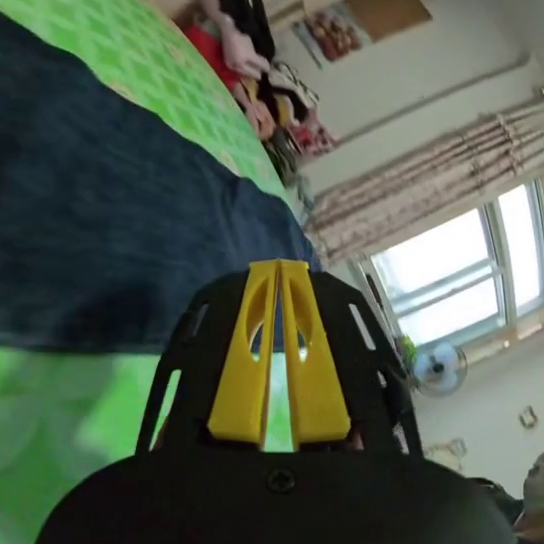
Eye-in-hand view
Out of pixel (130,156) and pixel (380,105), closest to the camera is pixel (130,156).
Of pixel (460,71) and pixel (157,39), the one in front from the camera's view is pixel (157,39).
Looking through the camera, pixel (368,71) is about 1741 millimeters away.
